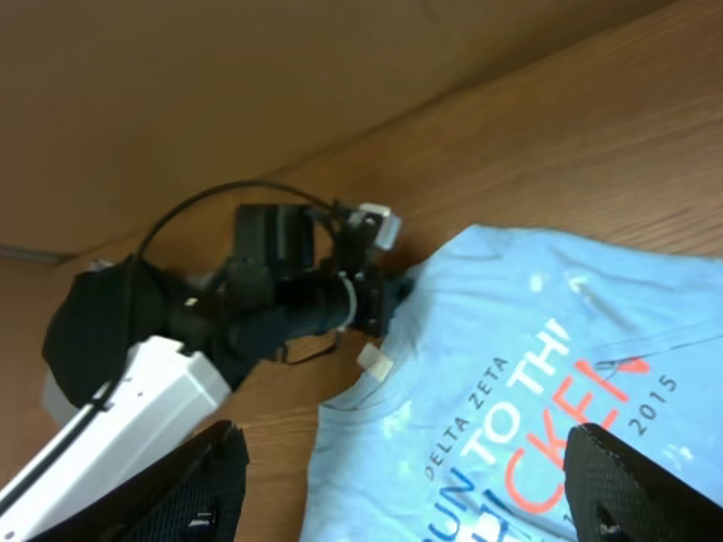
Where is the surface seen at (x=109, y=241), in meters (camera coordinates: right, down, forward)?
(-0.467, -0.055, 0.950)

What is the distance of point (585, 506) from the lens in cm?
8.3

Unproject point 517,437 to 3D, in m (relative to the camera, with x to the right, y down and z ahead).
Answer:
(0.156, 0.166, 0.476)

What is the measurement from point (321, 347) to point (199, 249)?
31.7 centimetres

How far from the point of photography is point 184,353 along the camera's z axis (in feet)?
1.174

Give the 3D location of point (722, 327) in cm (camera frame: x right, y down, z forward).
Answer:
(32.5, 5.1, 41.1)

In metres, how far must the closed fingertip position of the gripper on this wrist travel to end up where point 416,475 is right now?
0.465

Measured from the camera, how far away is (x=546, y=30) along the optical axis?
559mm

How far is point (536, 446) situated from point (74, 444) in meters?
0.383

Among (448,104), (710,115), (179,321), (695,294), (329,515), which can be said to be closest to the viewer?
(179,321)

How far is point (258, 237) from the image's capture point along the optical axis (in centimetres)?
40.7

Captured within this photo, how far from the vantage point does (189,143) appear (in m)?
0.677

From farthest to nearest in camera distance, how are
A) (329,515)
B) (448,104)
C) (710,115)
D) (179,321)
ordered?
(448,104) → (329,515) → (710,115) → (179,321)

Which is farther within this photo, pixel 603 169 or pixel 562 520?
pixel 603 169

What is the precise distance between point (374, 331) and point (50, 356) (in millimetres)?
494

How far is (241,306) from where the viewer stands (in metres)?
0.385

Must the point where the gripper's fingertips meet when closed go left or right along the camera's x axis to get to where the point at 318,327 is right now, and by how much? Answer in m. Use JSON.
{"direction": "left", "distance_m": 0.046}

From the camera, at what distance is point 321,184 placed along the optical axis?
2.401 feet

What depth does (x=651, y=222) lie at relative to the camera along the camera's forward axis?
1.542 feet

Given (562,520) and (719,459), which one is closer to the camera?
(719,459)

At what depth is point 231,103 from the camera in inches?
23.83

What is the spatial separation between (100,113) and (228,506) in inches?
24.29

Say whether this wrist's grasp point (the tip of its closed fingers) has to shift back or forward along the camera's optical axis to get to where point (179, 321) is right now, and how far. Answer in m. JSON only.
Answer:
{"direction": "forward", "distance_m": 0.282}

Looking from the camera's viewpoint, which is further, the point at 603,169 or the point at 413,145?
the point at 413,145

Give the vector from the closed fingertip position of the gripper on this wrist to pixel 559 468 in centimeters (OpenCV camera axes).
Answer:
(18.0, 15.3, 35.2)

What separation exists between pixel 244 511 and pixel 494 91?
62.0cm

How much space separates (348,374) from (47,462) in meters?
0.338
